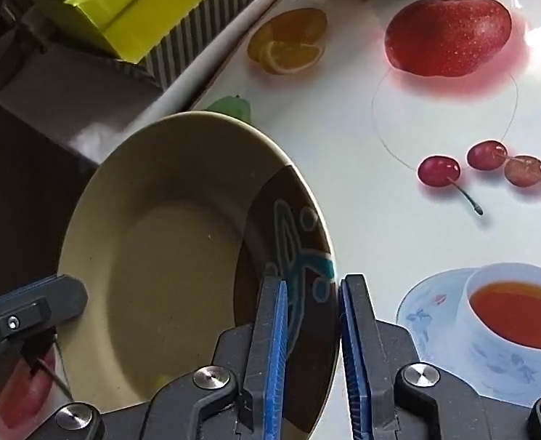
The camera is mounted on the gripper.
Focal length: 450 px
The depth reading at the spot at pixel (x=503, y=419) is 70 mm.
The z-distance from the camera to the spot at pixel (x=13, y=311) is 159 mm.
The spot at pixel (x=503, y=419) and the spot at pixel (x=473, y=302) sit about 106 mm from each other.
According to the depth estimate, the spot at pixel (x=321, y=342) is 114 mm from the camera.
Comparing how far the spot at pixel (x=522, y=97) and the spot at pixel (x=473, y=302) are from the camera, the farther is the spot at pixel (x=522, y=97).
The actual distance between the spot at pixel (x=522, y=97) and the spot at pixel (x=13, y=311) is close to 258 mm.
